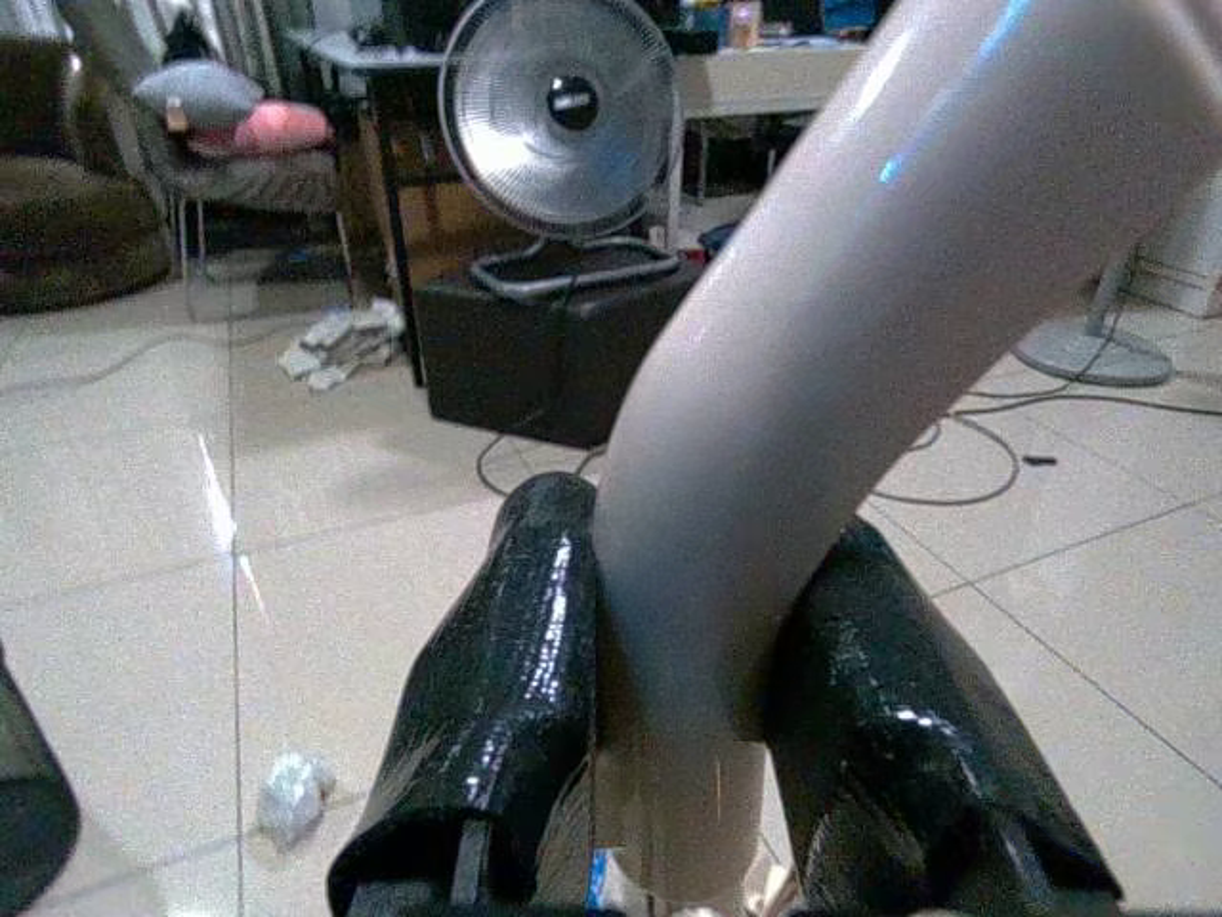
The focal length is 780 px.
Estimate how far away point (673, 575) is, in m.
0.07
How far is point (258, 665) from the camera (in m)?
1.03
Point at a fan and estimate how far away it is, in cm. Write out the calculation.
Position in the image: (558, 94)
Opposite edges: (449, 149), (671, 149)
Apparent span = 671 - 449 = 222 px
True span ≈ 39.0 cm
Distance = focal length × true span / apparent span = 780 × 39.0 / 222 = 137.0 cm
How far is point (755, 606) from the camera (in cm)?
6.8
